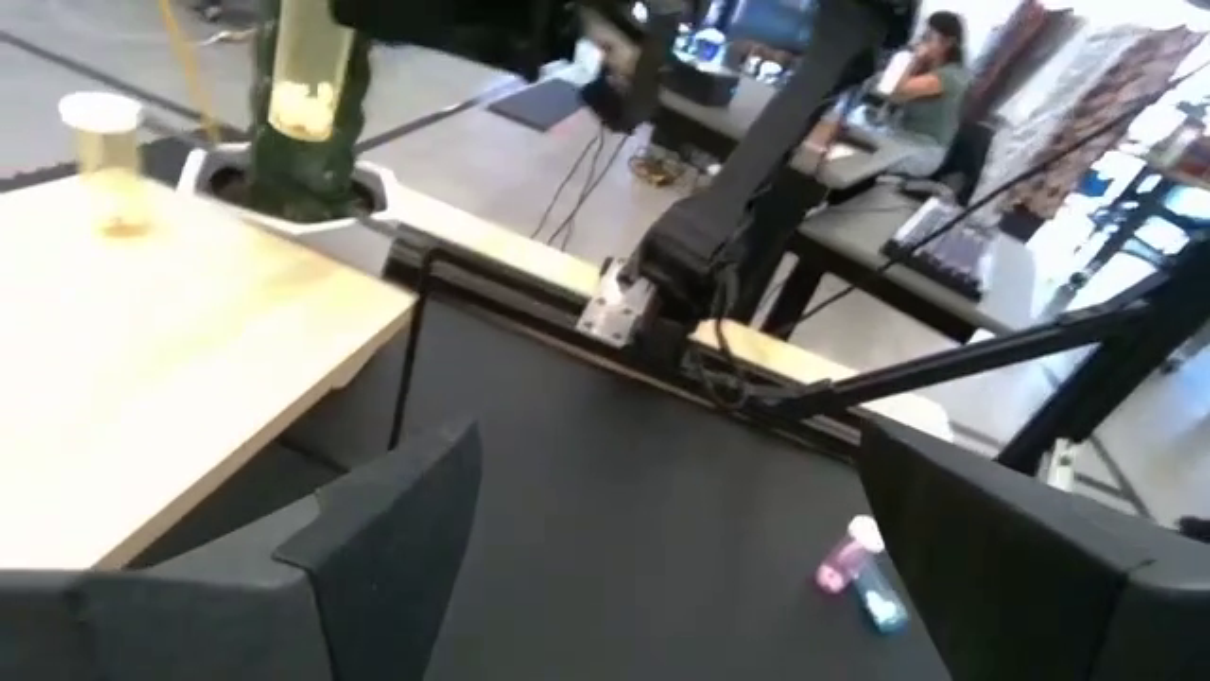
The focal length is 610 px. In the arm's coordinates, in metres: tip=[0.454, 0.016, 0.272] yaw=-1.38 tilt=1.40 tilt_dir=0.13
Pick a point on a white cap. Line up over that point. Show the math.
White cap: pixel (99, 112)
Where the gripper would land: below the image
Error right in the image ≈ -0.238 m
Error up in the image ≈ 0.206 m
Image right, in the arm's axes = (cos(yaw), sin(yaw)) = (cos(-1.38), sin(-1.38)) = (0.190, -0.982)
Image up, in the arm's axes = (-sin(yaw), cos(yaw)) = (0.982, 0.190)
Move = error right * image right + error up * image up = -0.238 * (0.190, -0.982) + 0.206 * (0.982, 0.190) = (0.157, 0.273) m
New position = tip + move = (0.454, 0.016) + (0.157, 0.273) = (0.611, 0.289) m
Distance to move = sqrt(0.157^2 + 0.273^2) = 0.315 m
Lined up to begin with (within 0.02 m)? 0.315 >= 0.02, so no
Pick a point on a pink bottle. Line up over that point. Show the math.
Pink bottle: pixel (859, 545)
Where the gripper would land: below the image
Error right in the image ≈ 0.243 m
Error up in the image ≈ 0.217 m
Image right, in the arm's axes = (cos(yaw), sin(yaw)) = (cos(-1.38), sin(-1.38)) = (0.190, -0.982)
Image up, in the arm's axes = (-sin(yaw), cos(yaw)) = (0.982, 0.190)
Move = error right * image right + error up * image up = 0.243 * (0.190, -0.982) + 0.217 * (0.982, 0.190) = (0.259, -0.197) m
New position = tip + move = (0.454, 0.016) + (0.259, -0.197) = (0.713, -0.181) m
Distance to move = sqrt(0.259^2 + (-0.197)^2) = 0.325 m
Lined up to begin with (within 0.02 m)? 0.325 >= 0.02, so no
